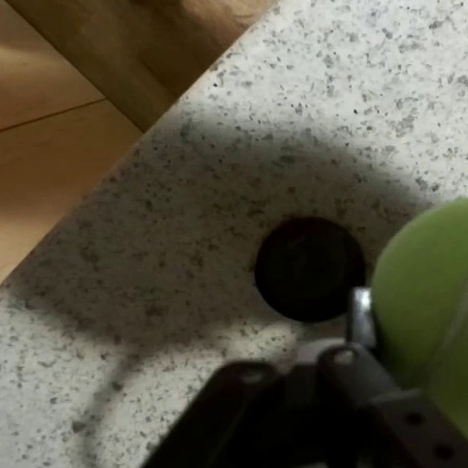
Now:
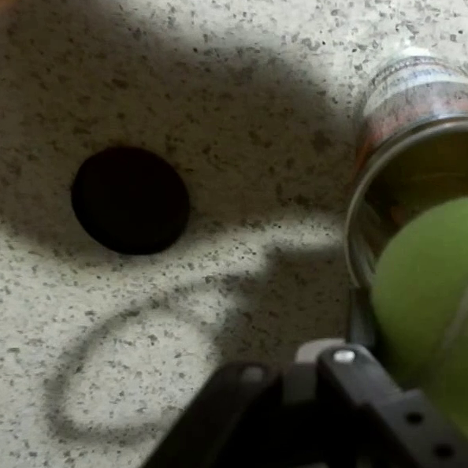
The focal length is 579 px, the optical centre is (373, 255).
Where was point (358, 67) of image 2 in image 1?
out of view
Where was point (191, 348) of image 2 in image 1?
hidden
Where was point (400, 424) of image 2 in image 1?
on the gripper
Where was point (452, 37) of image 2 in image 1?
out of view
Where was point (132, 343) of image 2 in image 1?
hidden
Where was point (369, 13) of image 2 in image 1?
out of view
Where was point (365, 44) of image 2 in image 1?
out of view
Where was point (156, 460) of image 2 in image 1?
on the gripper
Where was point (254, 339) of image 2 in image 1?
hidden
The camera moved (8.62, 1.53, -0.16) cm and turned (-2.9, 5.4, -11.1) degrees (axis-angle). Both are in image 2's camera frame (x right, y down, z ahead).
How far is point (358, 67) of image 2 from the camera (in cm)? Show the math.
In image 1: out of view, so can't triangulate
Depth ≈ 37.2 cm
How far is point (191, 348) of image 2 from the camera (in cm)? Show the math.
In image 1: hidden, so can't triangulate
Depth ≈ 45.7 cm
